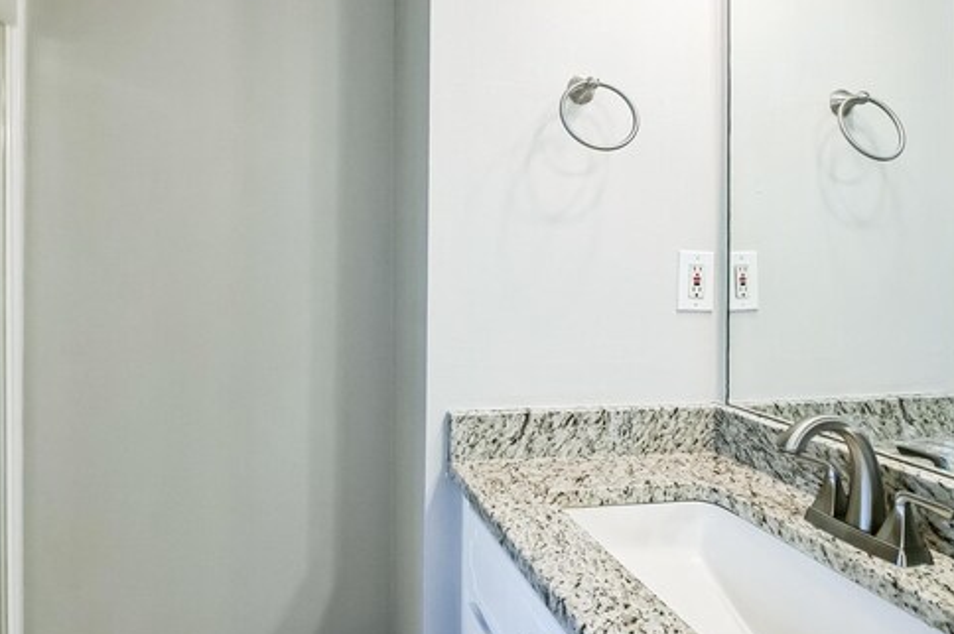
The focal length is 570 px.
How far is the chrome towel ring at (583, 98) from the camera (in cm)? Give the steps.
Edges: (557, 114), (639, 114)
Physical size ~ 16.4 cm
Size in the image = 639 - 557 = 82 px
Distance from the camera = focal length * physical size / size in the image = 570 * 16.4 / 82 = 114.0 cm
